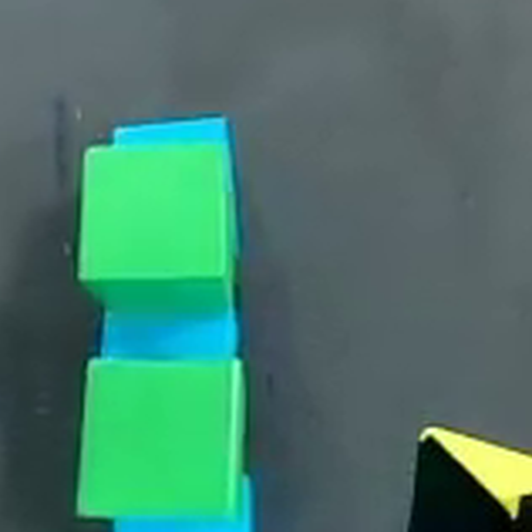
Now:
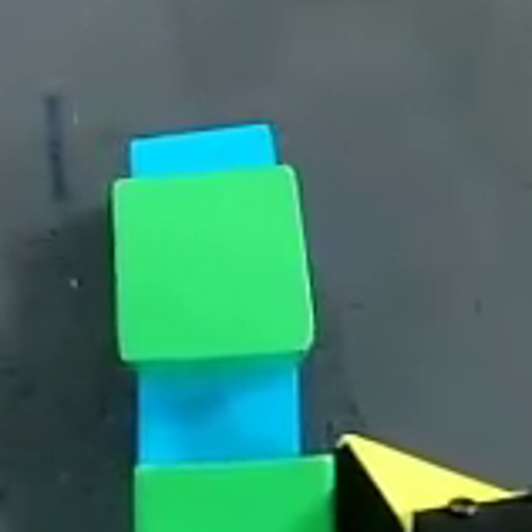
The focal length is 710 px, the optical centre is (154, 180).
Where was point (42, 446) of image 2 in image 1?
[31, 384]
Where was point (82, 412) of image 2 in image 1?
[66, 357]
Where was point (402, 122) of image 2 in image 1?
[355, 129]
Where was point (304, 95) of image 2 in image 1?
[277, 104]
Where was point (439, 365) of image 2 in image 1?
[373, 334]
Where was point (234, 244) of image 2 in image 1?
[174, 200]
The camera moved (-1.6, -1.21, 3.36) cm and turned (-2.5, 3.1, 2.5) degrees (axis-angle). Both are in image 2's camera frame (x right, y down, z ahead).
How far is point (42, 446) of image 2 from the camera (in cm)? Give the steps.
In image 1: (31, 384)
Lens distortion: too large to triangulate
Depth by eye: about 15.7 cm
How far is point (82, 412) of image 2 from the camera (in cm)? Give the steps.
In image 1: (66, 357)
Lens distortion: too large to triangulate
Depth by eye: about 15.9 cm
